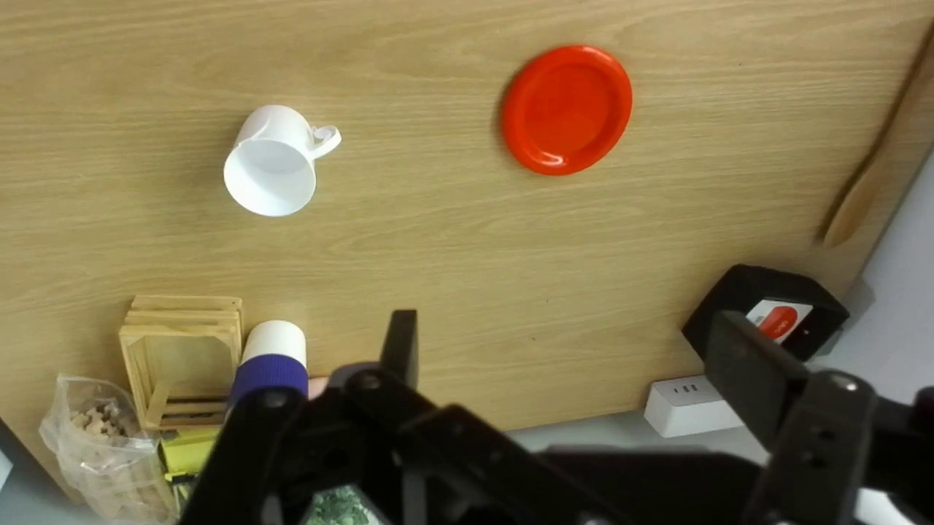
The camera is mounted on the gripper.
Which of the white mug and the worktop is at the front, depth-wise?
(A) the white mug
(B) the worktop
(A)
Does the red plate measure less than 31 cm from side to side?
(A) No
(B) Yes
(B)
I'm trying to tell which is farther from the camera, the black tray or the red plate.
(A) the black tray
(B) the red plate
(A)
